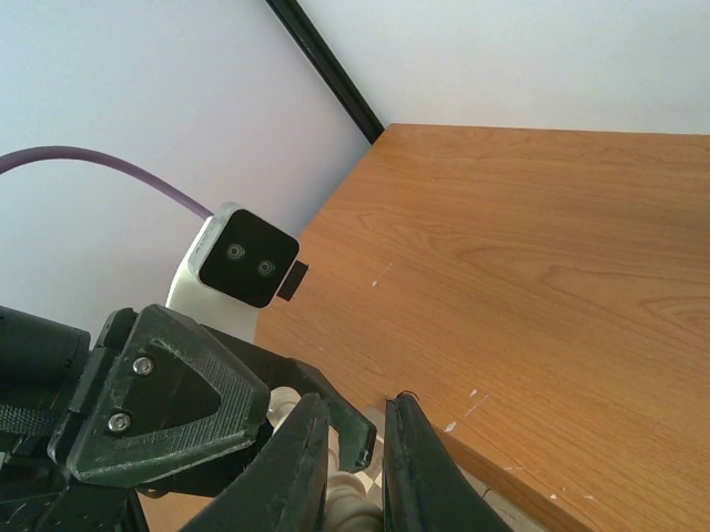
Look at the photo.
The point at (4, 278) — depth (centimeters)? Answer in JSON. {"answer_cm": 56.2}
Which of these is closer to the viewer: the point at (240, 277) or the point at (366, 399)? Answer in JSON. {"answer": "point at (240, 277)"}
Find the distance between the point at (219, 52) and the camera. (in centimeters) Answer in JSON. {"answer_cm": 64.0}
